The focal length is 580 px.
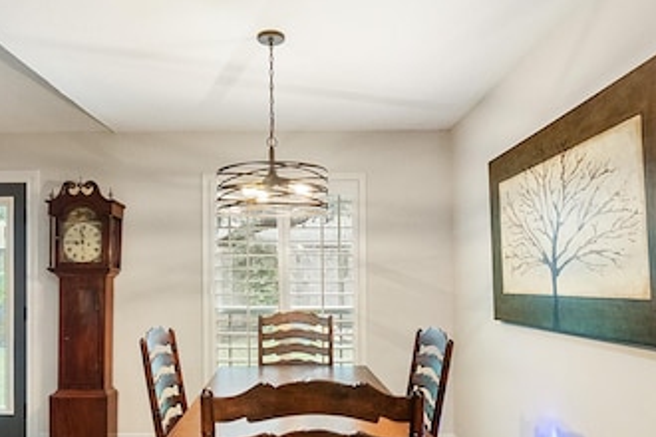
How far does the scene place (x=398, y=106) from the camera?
393 centimetres

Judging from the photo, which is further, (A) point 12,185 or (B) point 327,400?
(A) point 12,185

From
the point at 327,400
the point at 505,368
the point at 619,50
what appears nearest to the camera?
the point at 327,400

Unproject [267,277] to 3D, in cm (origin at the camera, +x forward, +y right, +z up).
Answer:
(436, -48, -46)

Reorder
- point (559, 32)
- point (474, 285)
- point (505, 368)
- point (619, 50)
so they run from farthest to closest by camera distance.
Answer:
point (474, 285)
point (505, 368)
point (559, 32)
point (619, 50)

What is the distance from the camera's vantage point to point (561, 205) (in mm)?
2588

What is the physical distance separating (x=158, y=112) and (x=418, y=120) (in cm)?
182

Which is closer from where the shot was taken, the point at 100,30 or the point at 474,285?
the point at 100,30

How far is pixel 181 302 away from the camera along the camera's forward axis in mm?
4299

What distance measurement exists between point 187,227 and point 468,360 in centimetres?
228

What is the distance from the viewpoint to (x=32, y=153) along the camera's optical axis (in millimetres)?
4377

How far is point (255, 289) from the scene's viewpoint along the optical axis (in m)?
4.34

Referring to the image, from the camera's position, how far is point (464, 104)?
391 centimetres

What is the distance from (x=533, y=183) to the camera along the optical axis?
288 centimetres

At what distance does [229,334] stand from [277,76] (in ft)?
6.60

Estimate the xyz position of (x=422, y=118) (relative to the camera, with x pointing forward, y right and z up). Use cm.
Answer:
(422, 64, 69)

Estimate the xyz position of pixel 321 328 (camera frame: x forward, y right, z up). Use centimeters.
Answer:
(369, -6, -72)

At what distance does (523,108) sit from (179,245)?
258 centimetres

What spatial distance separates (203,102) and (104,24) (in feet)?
3.88

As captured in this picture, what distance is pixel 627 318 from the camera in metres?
2.09

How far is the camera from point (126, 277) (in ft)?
14.1

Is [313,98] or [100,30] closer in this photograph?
[100,30]

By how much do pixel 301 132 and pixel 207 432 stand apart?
11.4 ft
